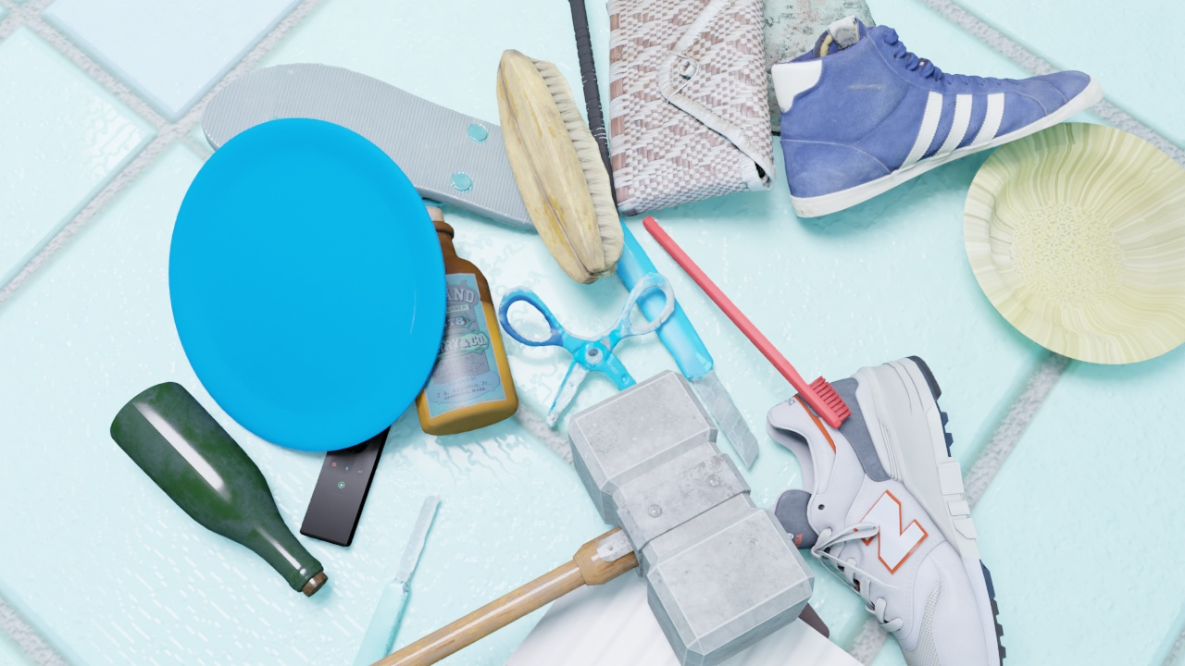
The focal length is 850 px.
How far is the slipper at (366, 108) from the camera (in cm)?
64.0
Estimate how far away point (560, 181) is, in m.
0.585
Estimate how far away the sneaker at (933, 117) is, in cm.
60.9
